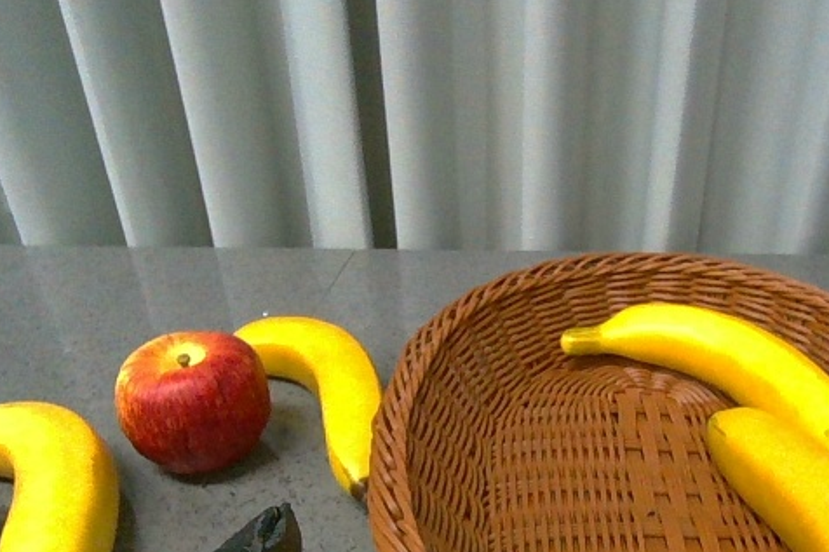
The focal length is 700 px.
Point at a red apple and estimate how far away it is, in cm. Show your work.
Pixel: (190, 389)
Edge pixels: (193, 331), (193, 472)
Size in the image = 472 - 331 = 141 px
True size ≈ 7.2 cm
Depth = focal length × true size / size in the image = 700 × 7.2 / 141 = 35.7 cm
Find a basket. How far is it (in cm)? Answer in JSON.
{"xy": [568, 551], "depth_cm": 29.7}
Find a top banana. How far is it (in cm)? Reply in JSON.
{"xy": [707, 345], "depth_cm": 38.9}
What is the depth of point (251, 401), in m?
0.35
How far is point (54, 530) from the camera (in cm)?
27.6
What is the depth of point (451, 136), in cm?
62.1
